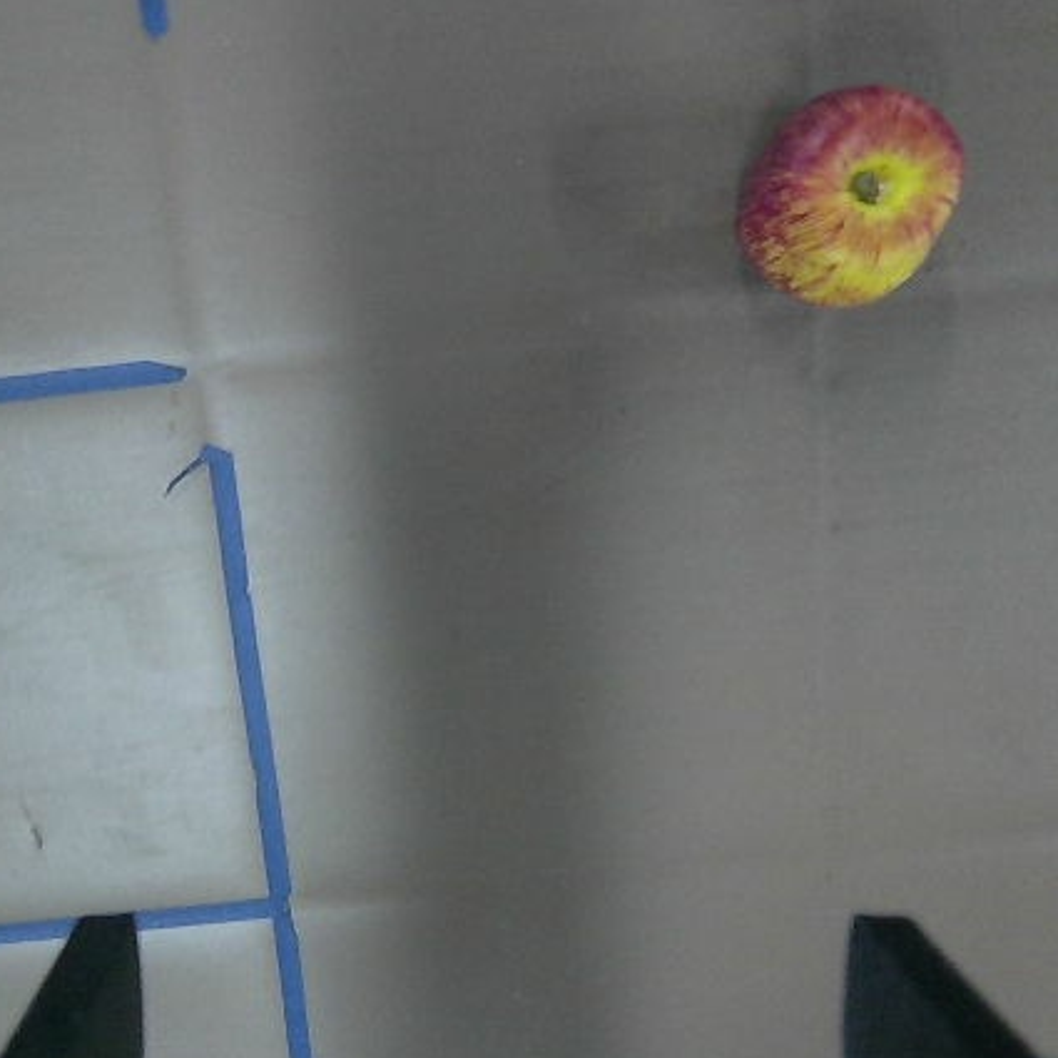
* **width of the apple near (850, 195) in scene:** 6.5 centimeters
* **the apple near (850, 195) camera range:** 39.0 centimeters
